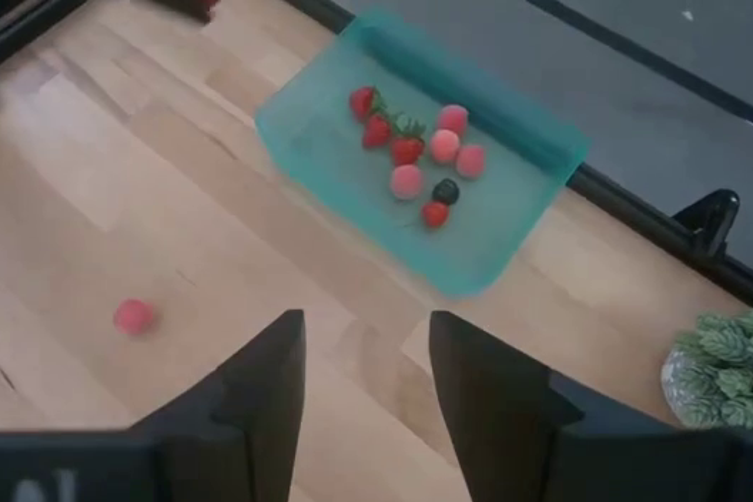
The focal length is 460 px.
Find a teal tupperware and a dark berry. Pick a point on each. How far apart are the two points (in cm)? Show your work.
Teal tupperware: pixel (384, 56), depth ~ 50.3 cm
Dark berry: pixel (444, 194), depth ~ 44.6 cm
Difference in the image plane ~ 16.7 cm
Depth difference = 50.3 - 44.6 = 5.7 cm
Total distance = sqrt(difference in the image plane**2 + depth difference**2) = sqrt(16.7**2 + 5.7**2) = 17.6 cm
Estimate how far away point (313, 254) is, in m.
0.442
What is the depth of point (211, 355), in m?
0.409
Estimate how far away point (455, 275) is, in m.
0.371
